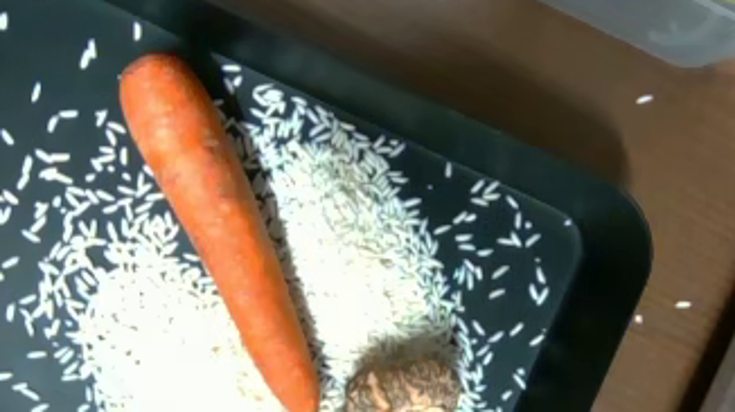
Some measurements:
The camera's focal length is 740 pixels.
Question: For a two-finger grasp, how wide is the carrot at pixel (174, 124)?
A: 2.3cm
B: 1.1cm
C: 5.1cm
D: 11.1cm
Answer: A

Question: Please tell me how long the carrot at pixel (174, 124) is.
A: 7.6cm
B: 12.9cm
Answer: B

